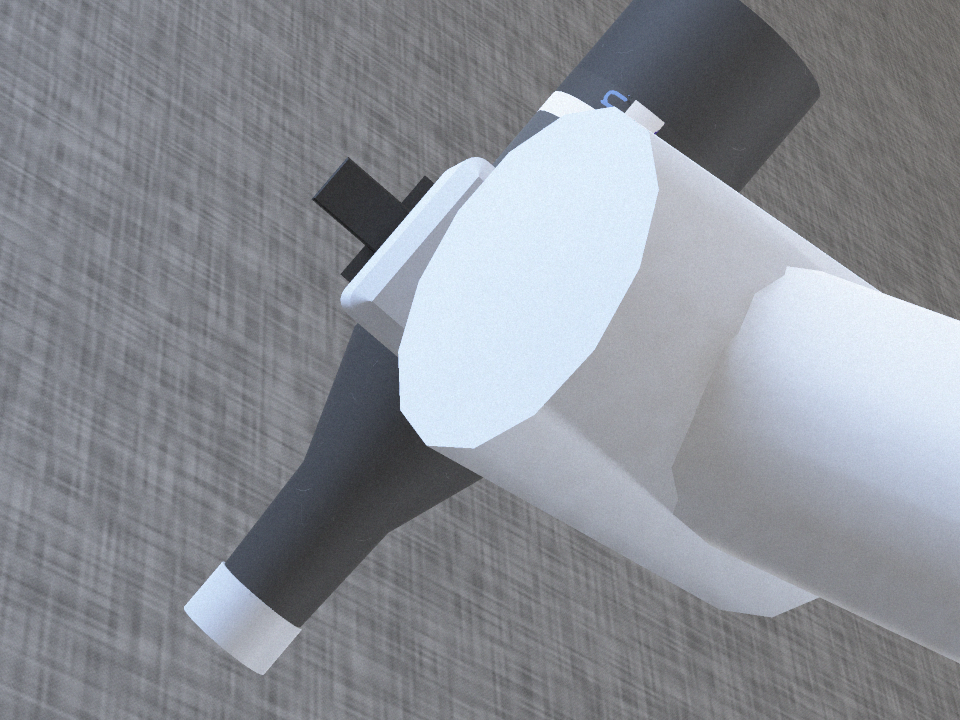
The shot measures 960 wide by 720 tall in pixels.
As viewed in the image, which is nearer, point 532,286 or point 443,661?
point 532,286

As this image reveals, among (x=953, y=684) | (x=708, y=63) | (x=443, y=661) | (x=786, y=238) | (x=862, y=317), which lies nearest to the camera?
(x=862, y=317)

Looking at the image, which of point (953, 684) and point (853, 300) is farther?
point (953, 684)

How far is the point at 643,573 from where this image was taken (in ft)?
4.046

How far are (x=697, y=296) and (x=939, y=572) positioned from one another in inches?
2.20

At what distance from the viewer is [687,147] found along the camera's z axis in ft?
2.019

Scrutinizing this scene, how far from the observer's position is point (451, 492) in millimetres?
631

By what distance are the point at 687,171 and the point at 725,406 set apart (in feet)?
0.126

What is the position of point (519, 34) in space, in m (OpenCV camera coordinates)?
(0.028, -0.227, 1.546)

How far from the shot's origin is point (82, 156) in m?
1.100

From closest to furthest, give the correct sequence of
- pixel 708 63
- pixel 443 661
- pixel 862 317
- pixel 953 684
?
1. pixel 862 317
2. pixel 708 63
3. pixel 443 661
4. pixel 953 684

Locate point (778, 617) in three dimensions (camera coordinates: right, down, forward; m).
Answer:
(0.177, 0.152, 1.309)

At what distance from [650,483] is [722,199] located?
0.046m

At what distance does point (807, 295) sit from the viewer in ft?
1.126

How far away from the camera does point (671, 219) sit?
1.103ft

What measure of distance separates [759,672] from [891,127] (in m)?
0.845

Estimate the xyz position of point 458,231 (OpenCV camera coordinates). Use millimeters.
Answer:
(-4, -22, 380)

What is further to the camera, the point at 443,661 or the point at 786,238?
the point at 443,661

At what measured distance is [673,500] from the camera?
13.76 inches

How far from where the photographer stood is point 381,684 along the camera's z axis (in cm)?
101.6

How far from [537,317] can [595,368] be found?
0.062ft

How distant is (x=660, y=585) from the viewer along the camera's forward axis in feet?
4.062

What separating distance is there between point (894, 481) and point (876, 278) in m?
1.445
